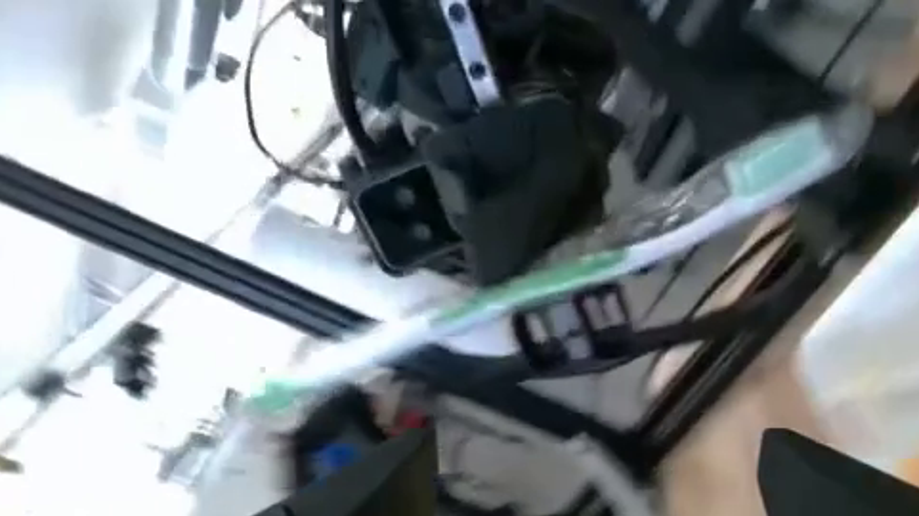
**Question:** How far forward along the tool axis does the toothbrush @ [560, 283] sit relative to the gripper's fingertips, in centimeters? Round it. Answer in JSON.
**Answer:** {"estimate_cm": 8}

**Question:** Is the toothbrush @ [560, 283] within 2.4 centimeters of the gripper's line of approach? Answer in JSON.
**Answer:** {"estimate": true}

